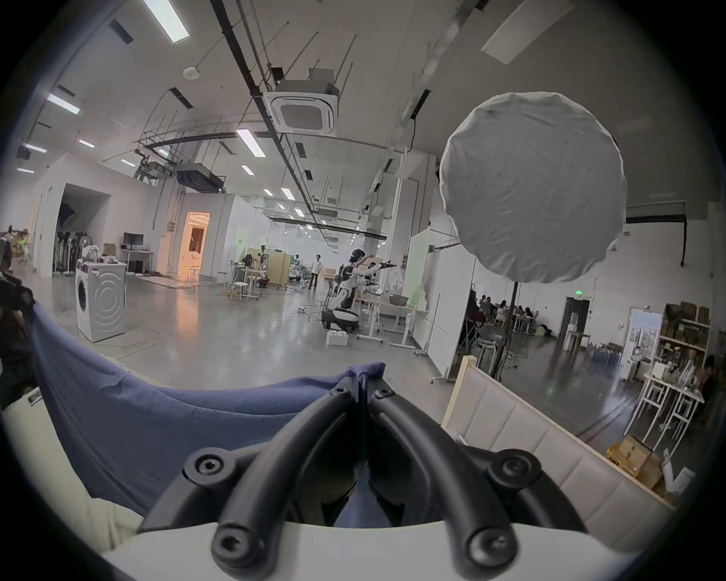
The spot at pixel (440, 330) and the spot at pixel (414, 228) differ in depth, and the closer of them is the spot at pixel (440, 330).
Along the camera's viewing axis, the spot at pixel (354, 108) is 3.80 metres out.
The camera sees the spot at pixel (317, 288) at a depth of 6.65 metres.
Seen from the camera, the spot at pixel (219, 181) lies at a depth of 5.41 metres.
Taking depth into account, the spot at pixel (414, 228) and the spot at pixel (224, 316) are 5.20 metres apart.
Of the spot at pixel (397, 250) and the spot at pixel (224, 316), the one with the larger depth is the spot at pixel (397, 250).
